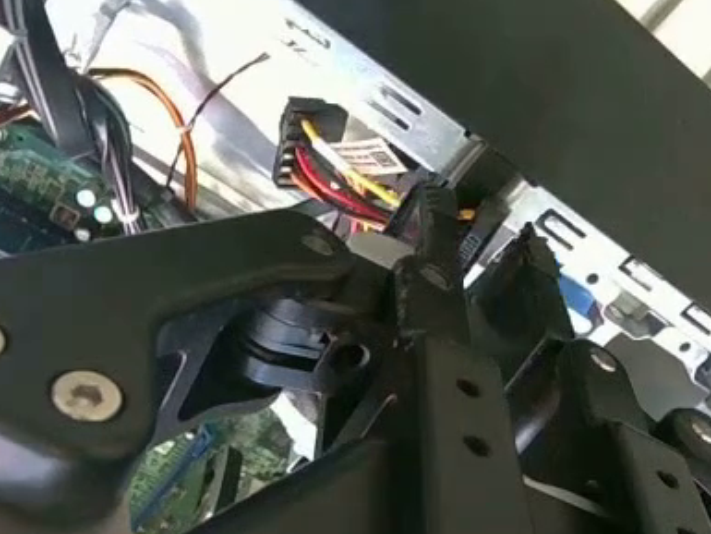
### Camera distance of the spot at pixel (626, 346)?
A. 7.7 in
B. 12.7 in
A

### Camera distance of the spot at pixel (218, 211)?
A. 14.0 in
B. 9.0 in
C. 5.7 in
A

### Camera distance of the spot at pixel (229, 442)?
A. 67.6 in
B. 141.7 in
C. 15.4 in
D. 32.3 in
C

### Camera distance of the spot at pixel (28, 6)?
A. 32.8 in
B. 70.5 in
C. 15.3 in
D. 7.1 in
D

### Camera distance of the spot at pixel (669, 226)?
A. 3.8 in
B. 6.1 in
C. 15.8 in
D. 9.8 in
B

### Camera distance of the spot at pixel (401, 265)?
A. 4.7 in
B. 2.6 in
A

